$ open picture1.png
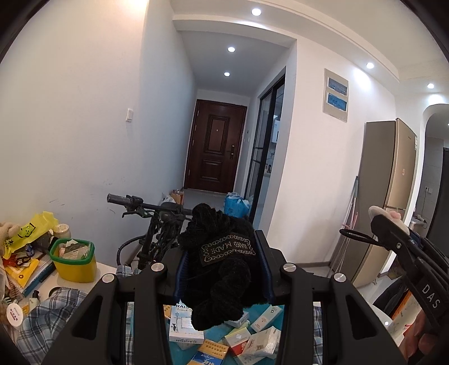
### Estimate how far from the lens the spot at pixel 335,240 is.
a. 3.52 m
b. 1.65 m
b.

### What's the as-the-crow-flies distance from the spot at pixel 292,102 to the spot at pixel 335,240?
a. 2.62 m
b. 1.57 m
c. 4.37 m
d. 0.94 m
b.

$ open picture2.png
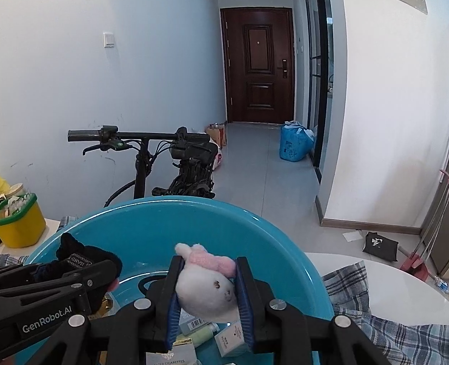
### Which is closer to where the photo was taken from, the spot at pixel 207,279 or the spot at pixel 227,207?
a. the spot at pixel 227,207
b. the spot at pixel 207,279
b.

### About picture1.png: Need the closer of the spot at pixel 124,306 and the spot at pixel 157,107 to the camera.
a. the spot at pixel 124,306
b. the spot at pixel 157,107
a.

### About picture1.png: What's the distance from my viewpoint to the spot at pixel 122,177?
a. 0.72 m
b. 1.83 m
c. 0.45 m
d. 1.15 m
d.

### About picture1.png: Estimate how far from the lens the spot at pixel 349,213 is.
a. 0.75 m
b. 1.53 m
b.

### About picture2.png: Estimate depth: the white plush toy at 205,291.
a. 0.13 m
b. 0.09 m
b.

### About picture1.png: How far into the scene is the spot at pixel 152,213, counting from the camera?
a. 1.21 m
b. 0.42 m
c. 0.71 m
c.

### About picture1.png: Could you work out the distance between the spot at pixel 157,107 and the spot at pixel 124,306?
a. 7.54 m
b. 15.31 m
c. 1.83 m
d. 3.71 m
c.

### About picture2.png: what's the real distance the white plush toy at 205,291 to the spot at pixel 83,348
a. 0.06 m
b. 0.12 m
a.

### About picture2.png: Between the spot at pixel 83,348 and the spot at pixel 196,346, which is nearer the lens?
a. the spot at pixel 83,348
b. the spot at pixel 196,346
a.

